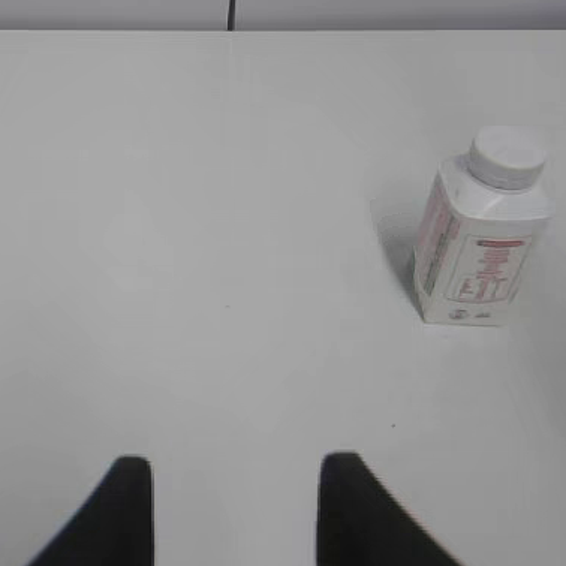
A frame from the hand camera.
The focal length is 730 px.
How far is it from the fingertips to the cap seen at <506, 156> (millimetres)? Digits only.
293
